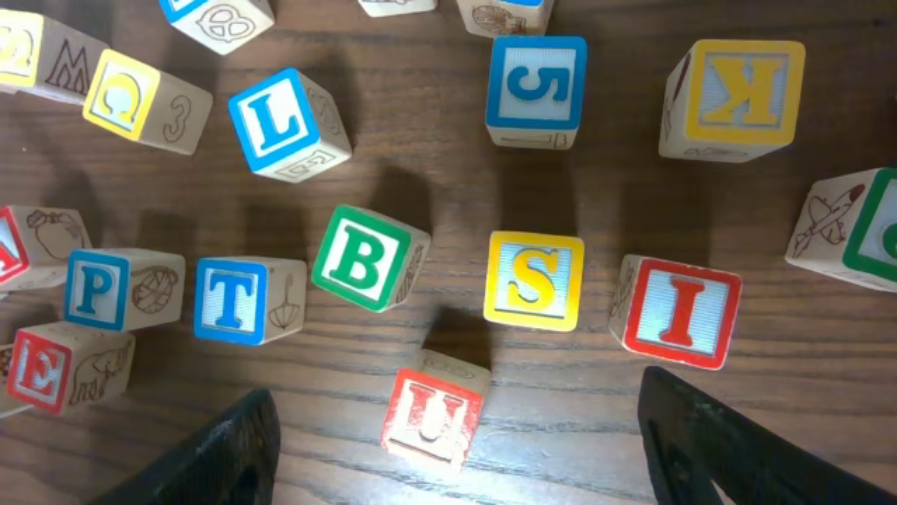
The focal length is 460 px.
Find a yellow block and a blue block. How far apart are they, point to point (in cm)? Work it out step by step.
Yellow block: at (534, 278), depth ≈ 14.7 cm
Blue block: at (231, 281), depth ≈ 16.8 cm
Difference across the image ≈ 10.8 cm
Depth difference = 16.8 − 14.7 = 2.1 cm
Straight-line distance = √(difference across the image² + depth difference²) = √(10.8² + 2.1²) = 11.0 cm
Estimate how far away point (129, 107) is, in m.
0.177
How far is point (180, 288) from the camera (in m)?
0.205
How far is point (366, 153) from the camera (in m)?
0.189
